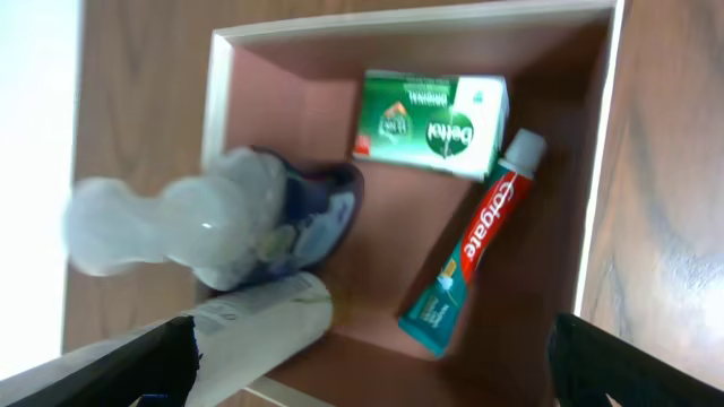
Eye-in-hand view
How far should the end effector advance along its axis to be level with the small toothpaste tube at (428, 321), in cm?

Around 9.4 cm to go.

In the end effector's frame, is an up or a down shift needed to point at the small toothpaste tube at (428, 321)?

Shift down.

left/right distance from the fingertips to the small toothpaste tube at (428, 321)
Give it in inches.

From here, 1.5 in to the right.

